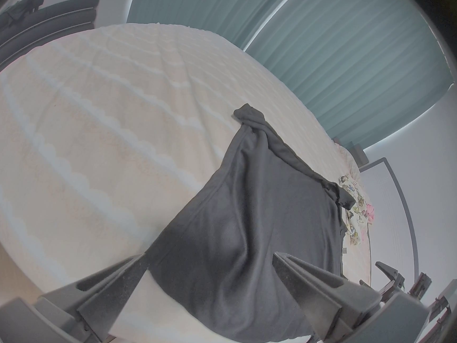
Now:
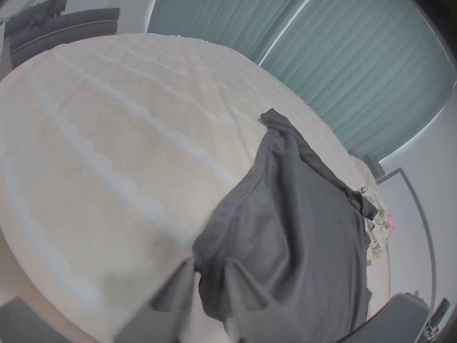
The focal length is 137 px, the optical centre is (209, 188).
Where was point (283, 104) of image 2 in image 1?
[263, 94]
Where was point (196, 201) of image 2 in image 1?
[162, 208]
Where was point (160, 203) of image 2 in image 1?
[131, 213]
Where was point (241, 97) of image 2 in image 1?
[216, 92]
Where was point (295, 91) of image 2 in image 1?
[281, 77]
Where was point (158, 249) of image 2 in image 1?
[132, 251]
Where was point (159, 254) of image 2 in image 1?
[134, 254]
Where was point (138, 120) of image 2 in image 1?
[108, 133]
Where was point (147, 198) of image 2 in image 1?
[121, 210]
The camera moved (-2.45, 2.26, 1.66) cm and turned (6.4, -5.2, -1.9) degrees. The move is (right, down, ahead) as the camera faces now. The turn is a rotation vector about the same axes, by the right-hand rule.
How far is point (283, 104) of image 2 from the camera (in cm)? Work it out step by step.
Same point in image 1: (263, 94)
Lens distortion: too large to triangulate
Depth by eye ≈ 40.9 cm
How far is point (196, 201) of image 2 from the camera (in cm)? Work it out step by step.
Same point in image 1: (162, 208)
Lens distortion: small
With the camera's turn undone = (162, 208) rotated by (-6.4, 5.2, 1.9) degrees = (174, 222)
Parallax in x = 174 − 196 = -22 px
Pixels from centre = 174 − 209 = -35 px
Depth = (focal length × move right − pixels from centre × move ahead) / parallax = (137 × (-2.45) − (-35) × 1.66) / (-22) = (-335.65 − (-58.1)) / (-22) = -277.55 / (-22) = 12.6 cm
